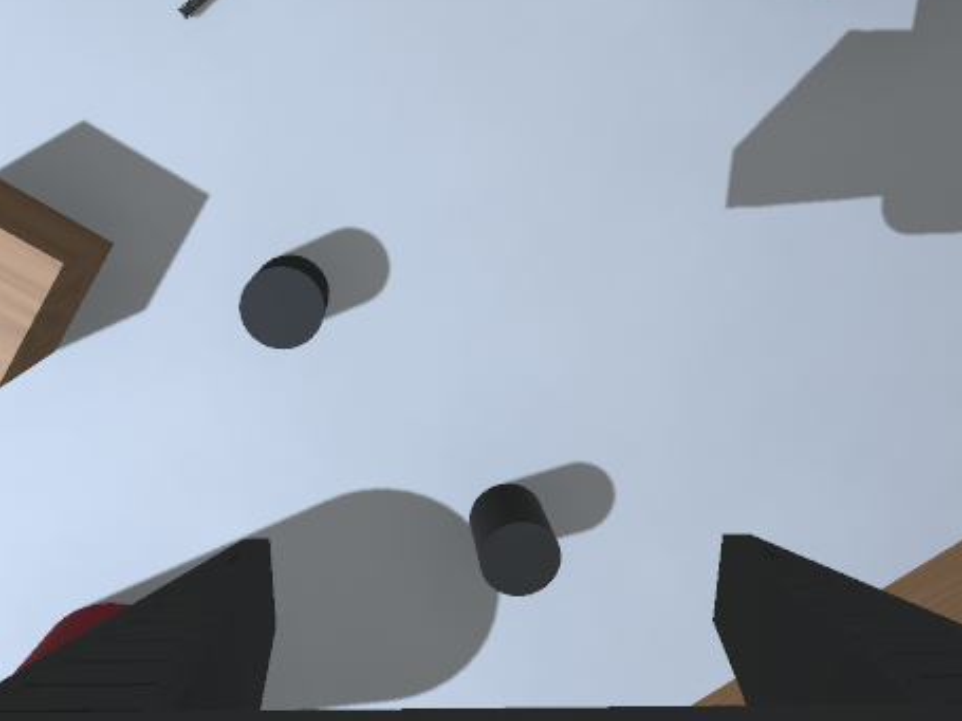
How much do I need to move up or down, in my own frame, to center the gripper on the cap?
Up 1.0 cm.
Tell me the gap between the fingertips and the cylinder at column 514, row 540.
Roughly 12.4 cm.
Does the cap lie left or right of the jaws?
Left.
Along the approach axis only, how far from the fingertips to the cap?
Roughly 11.1 cm.
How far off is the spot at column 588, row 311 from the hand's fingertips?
Roughly 14.4 cm.
